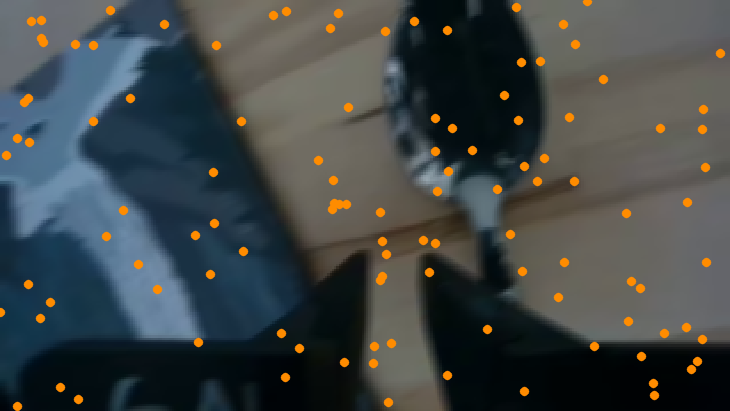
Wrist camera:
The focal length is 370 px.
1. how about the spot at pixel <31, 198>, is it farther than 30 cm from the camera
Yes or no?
no
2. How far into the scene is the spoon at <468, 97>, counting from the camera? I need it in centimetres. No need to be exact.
9 cm
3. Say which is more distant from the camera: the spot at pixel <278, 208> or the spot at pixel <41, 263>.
the spot at pixel <41, 263>
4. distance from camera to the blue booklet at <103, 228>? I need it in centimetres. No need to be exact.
14 cm
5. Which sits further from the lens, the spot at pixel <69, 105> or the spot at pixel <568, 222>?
the spot at pixel <69, 105>
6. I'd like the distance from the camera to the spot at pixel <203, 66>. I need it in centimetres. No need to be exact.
12 cm
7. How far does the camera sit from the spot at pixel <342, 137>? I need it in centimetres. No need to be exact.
11 cm
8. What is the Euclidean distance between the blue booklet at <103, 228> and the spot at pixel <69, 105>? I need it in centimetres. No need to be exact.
5 cm
